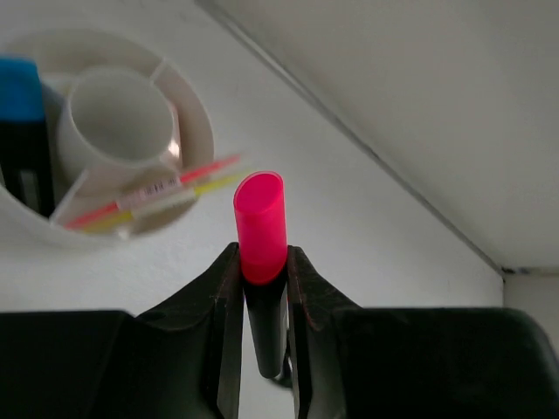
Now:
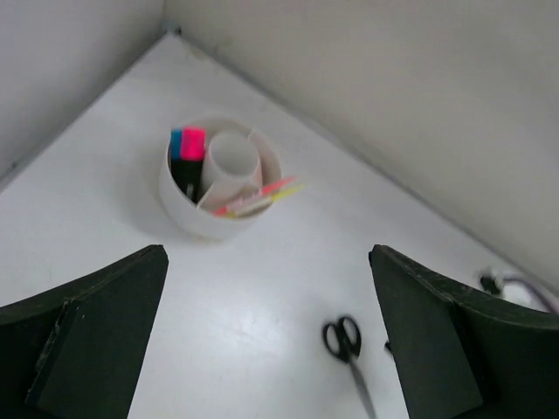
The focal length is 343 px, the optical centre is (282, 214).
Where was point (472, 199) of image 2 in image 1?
[437, 163]
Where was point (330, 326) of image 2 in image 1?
hidden
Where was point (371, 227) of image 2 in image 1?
[327, 200]
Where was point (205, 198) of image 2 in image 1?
[70, 198]
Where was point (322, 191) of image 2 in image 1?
[268, 153]
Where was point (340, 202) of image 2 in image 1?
[290, 169]
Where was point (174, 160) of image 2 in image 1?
out of view
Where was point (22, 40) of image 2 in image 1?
out of view
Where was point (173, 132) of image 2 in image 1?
out of view
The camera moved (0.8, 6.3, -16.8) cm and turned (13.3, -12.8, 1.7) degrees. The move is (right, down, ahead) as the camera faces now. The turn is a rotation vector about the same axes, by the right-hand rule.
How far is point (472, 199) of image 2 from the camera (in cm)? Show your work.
Match in image 1: (437, 163)
Lens distortion: small
Without the rotation = (437, 163) rotated by (-13.3, 12.8, -1.7) degrees = (539, 235)
Disparity in x = 539 − 472 = 67 px
Pixels from centre = 539 − 282 = 257 px
Depth = (focal length × move right − pixels from centre × move ahead) ÷ disparity = (343 × 0.8 − 257 × (-16.8)) ÷ 67 = (274.4 − (-4317.6)) ÷ 67 = 4592 ÷ 67 = 68.5 cm
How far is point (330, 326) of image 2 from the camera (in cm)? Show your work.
Match in image 1: hidden, so can't triangulate
Estimated depth ≈ 49.9 cm
